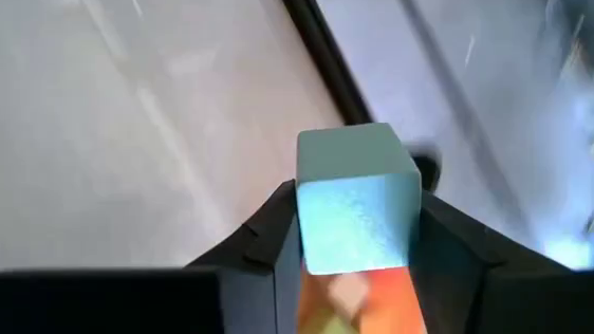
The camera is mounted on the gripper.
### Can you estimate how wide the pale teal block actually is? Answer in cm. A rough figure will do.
3

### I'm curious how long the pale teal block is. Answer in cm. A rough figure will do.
4

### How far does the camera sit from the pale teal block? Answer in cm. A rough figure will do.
8

